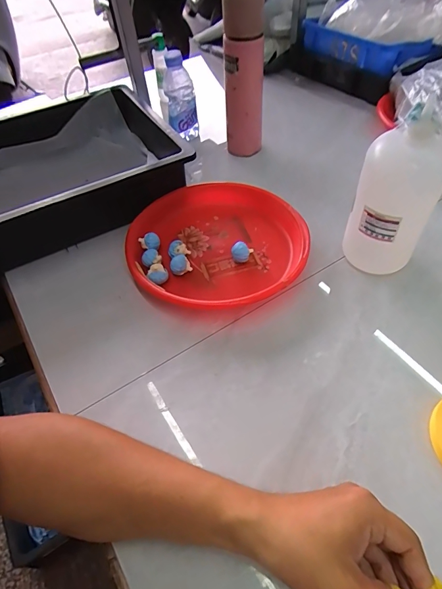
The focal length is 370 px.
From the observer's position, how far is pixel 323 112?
0.798m

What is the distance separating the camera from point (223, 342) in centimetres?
45.7

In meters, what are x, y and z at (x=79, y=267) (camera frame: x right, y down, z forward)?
(-0.211, -0.040, 0.549)

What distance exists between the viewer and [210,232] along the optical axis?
57.7 cm

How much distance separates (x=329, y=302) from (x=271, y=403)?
16.4 centimetres

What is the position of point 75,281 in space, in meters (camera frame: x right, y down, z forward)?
(-0.210, -0.020, 0.535)

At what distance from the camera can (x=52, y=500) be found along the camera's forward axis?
305mm

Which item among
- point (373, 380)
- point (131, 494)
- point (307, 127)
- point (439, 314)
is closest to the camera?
point (131, 494)

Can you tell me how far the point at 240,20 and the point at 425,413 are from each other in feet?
1.903

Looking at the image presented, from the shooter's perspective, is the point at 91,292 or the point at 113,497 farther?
the point at 91,292

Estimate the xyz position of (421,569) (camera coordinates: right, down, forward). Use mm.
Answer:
(146, 200, 267)

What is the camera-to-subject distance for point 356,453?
0.368 metres

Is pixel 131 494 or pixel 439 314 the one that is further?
pixel 439 314

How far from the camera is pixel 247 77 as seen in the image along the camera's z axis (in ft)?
1.995

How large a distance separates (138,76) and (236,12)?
297mm

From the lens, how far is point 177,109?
2.297 feet

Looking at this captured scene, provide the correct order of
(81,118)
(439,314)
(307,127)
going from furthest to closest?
1. (307,127)
2. (81,118)
3. (439,314)

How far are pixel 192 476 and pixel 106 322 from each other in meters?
0.252

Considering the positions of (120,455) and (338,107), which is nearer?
(120,455)

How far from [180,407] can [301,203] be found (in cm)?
43.3

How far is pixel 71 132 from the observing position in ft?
2.297

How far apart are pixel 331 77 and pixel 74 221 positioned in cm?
66.9

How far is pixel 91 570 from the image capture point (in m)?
0.906
